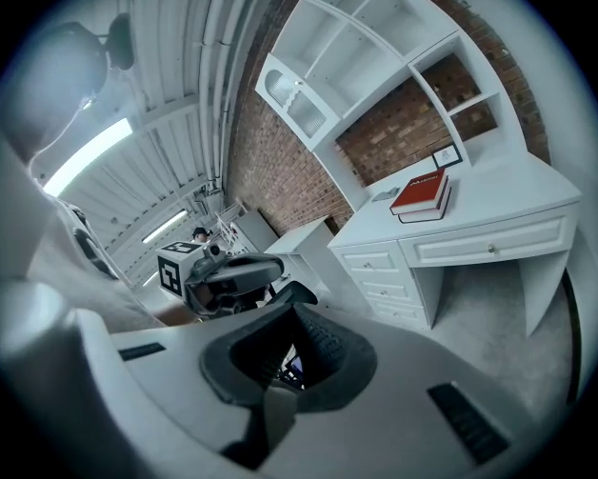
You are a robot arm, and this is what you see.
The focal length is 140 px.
The photo places the point at column 328, row 163 at a depth of 0.90 meters.
distance from the point at column 359, row 160 to the point at column 330, row 274 is roughly 1.12 meters
From where the picture was taken, the point at column 328, row 289 is about 1.46 meters away.
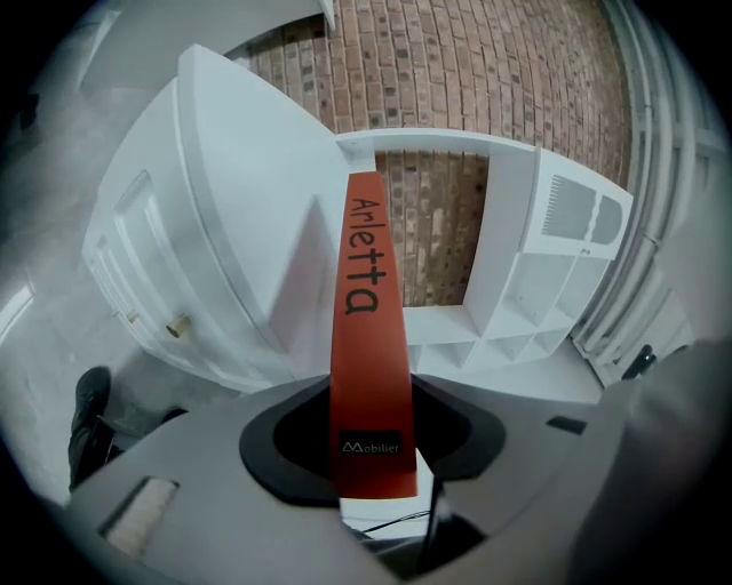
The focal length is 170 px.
The photo places the point at column 259, row 163 at a depth of 0.11 meters.
distance from the point at column 498, row 297 to the point at column 299, row 162 is roughly 0.70 meters
From where the picture was taken, the point at column 504, row 263 is about 0.50 meters away.
